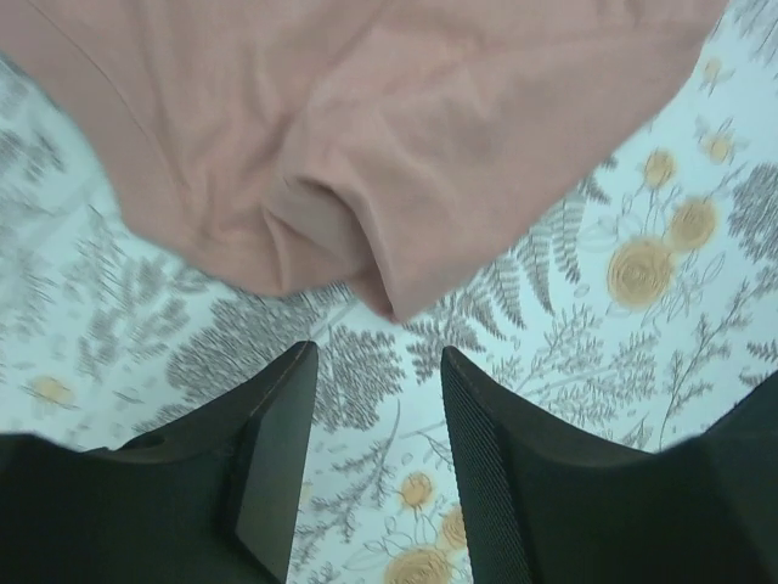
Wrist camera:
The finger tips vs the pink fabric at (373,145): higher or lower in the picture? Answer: lower
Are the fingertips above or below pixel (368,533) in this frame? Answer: above
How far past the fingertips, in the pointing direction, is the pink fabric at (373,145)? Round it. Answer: around 7 centimeters
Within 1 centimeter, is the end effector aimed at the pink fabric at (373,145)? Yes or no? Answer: no
